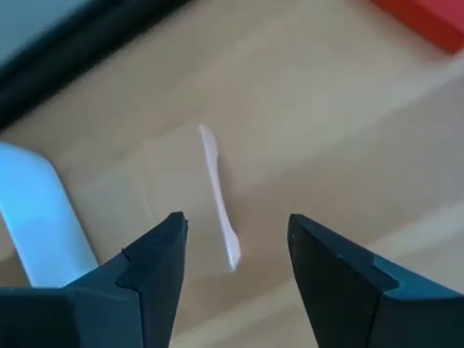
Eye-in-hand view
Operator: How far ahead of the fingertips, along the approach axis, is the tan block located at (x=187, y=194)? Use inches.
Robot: 1.1
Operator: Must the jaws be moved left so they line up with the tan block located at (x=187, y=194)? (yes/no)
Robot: Yes
